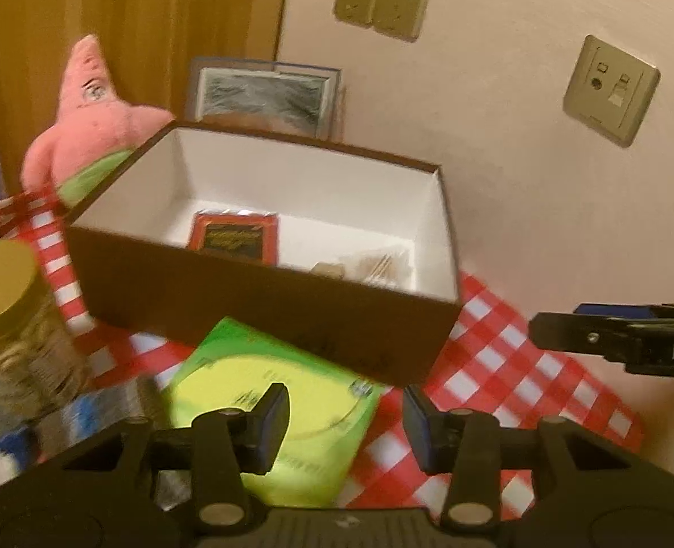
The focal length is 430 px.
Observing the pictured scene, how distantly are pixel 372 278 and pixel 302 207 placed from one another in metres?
0.14

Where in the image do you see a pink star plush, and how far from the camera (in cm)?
(90, 117), 44.7 cm

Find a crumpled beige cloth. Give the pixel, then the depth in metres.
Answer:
[369,265], 0.508 metres

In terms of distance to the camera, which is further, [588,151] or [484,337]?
[484,337]

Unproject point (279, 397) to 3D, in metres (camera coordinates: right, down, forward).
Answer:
(-0.017, 0.037, 0.122)

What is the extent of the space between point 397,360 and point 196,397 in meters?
0.18

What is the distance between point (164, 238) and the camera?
0.49 meters

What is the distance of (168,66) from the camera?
58.9 centimetres

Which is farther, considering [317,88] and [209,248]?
[317,88]

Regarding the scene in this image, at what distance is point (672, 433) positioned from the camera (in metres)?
0.35

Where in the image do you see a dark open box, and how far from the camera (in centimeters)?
(244, 299), 32.9 centimeters

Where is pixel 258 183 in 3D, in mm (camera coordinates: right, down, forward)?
(-103, -118, 540)

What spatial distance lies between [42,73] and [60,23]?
7.7cm

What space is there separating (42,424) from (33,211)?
1.224 ft

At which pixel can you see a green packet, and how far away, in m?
(317, 413), 0.258 m

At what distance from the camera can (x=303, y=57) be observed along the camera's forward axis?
0.66 meters

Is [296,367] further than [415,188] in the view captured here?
No

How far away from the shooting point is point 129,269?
1.068 feet

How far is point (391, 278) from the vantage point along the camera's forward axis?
19.53 inches

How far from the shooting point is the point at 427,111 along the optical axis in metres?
0.52

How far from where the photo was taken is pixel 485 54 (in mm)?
424

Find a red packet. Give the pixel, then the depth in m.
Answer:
(233,237), 0.511 m

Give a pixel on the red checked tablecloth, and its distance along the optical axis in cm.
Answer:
(517,362), 43.1 cm
